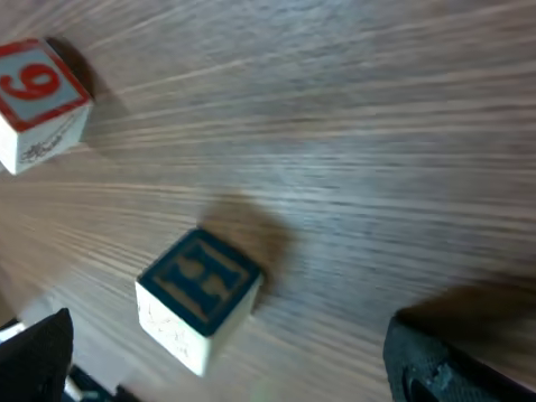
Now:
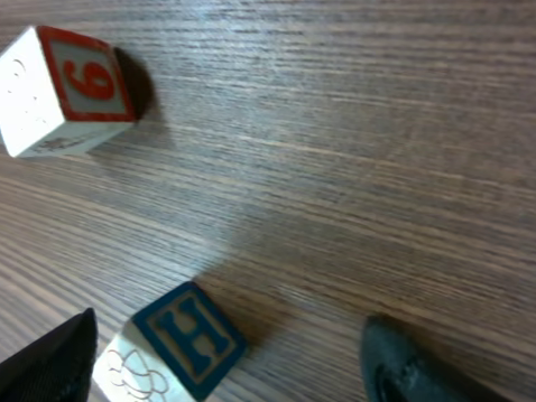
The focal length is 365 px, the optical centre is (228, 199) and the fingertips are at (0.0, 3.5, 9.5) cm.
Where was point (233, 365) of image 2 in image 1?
[244, 296]
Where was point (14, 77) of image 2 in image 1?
out of view
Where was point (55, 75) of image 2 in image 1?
out of view
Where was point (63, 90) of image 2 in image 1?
[6, 105]
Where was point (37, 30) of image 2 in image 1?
out of view
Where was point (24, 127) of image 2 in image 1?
[3, 148]
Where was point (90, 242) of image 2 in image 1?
[121, 215]
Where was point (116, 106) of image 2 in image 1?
[67, 94]
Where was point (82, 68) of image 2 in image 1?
[18, 75]
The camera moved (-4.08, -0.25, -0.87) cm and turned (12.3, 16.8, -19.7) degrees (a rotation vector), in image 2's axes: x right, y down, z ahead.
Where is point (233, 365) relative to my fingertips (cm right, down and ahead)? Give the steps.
In image 1: (244, 296)
Lens distortion: small
With the camera's turn undone = (244, 296) rotated by (-12.3, -16.8, 19.7) degrees = (80, 372)
Shift in x = 80 − 233 = -153 px
Pixels from centre = 80 − 228 = -148 px
Depth = (focal length × move right − pixels from centre × move ahead) / shift = (365 × (-4.08) − (-148) × (-0.87)) / (-153) = (-1489.2 − 128.76) / (-153) = -1617.96 / (-153) = 10.6 cm
Right of the camera = (x − centre x) × depth / focal length = (233 − 228) × 10.6 / 365 = 0.1 cm
Down from the camera = (y − centre y) × depth / focal length = (365 − 199) × 10.6 / 365 = 4.8 cm
Offset = (right, down, depth) − fingertips = (0.1, 4.8, 10.6) − (0.0, 3.5, 9.5) = (0.1, 1.3, 1.1) cm
Is that point where the fingertips would close? maybe
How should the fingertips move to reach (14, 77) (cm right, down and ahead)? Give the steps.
In image 1: out of view, so can't triangulate
Depth by eye ≈ 10.8 cm
Right of the camera = (x − centre x) × depth / focal length = (14 − 228) × 10.8 / 365 = -6.3 cm
Down from the camera = (y − centre y) × depth / focal length = (77 − 199) × 10.8 / 365 = -3.6 cm
Offset = (right, down, depth) − fingertips = (-6.3, -3.6, 10.8) − (0.0, 3.5, 9.5) = (-6.3, -7.1, 1.3) cm
Is that point where the fingertips would close? no
